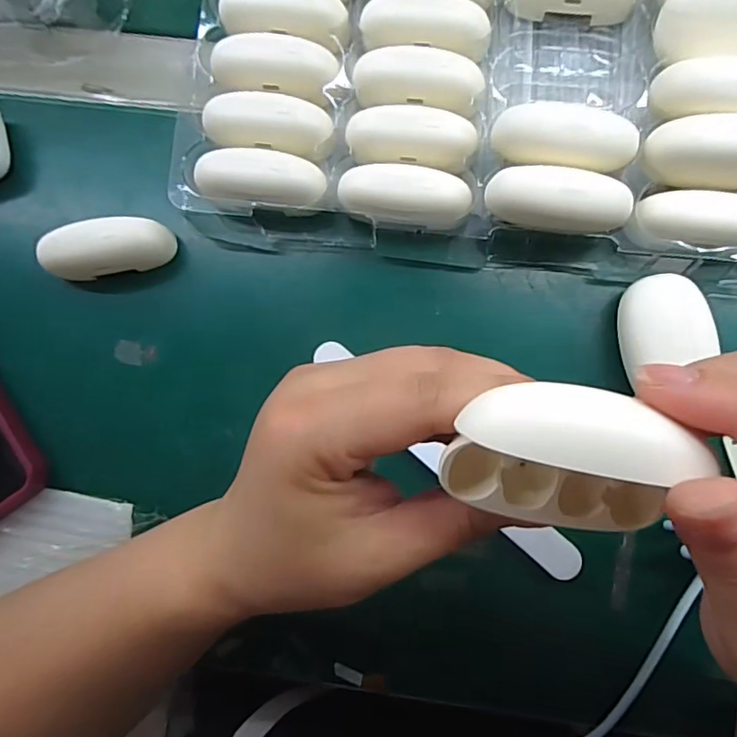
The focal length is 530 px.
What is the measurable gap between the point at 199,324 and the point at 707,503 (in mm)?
262

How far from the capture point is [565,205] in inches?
9.42

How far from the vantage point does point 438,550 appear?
158 millimetres

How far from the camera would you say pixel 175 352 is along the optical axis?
30.4cm

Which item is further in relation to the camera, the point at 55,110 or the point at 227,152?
the point at 55,110

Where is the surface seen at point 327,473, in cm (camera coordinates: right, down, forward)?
(-1.1, 2.9, 14.8)

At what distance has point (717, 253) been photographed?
0.243 m

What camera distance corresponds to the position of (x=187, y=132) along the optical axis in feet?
0.922

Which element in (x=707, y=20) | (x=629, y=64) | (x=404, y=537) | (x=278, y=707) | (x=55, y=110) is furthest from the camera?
(x=278, y=707)

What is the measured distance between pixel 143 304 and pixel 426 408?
0.224 metres

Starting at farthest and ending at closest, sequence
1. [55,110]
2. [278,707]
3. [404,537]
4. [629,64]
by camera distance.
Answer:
1. [278,707]
2. [55,110]
3. [629,64]
4. [404,537]

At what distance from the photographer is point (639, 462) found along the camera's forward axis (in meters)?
0.118

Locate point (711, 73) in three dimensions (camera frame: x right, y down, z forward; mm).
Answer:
(160, -137, 237)

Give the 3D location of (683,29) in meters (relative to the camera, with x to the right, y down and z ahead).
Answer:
(0.152, -0.163, 0.247)

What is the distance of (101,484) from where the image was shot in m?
0.299

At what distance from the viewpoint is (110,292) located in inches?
12.24

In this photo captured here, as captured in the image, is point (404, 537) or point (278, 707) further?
point (278, 707)

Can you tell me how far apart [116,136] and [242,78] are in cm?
8.4

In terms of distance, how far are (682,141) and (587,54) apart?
82 millimetres

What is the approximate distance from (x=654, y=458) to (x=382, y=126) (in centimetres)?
21.5

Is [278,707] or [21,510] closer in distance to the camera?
[21,510]

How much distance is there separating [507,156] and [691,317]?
0.393 feet

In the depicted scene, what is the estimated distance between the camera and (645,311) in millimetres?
256
